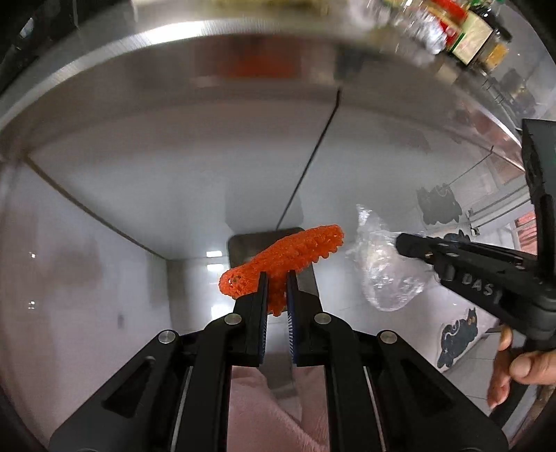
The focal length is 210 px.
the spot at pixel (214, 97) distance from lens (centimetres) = 14.8
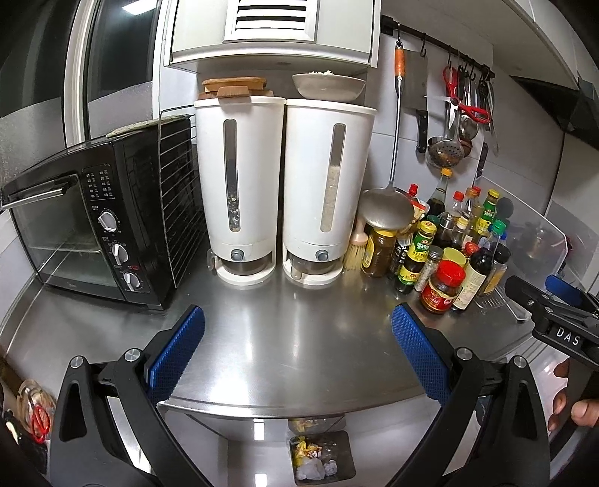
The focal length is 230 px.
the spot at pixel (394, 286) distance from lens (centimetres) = 54.2
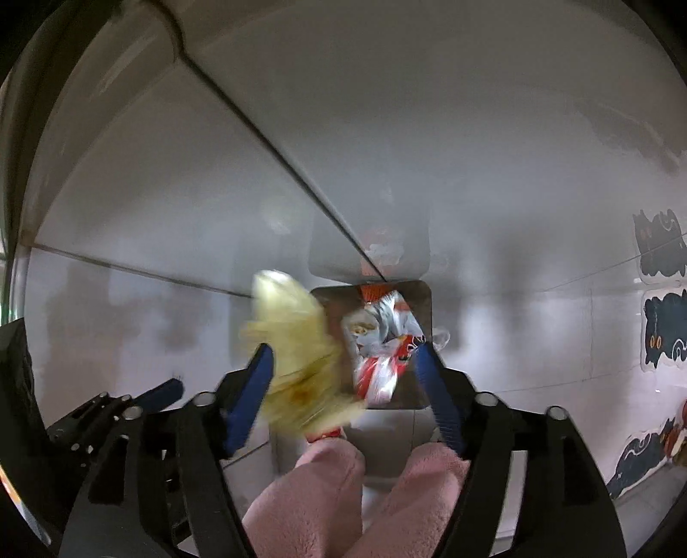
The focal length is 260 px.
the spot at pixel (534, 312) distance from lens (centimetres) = 60.0
